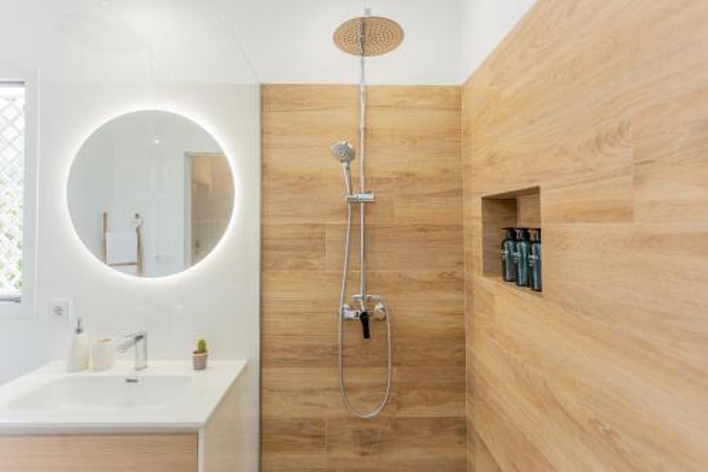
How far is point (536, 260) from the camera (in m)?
1.12
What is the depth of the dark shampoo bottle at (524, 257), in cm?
120.5
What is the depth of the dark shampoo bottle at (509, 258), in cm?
130.1
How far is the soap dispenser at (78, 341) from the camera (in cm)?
126.9
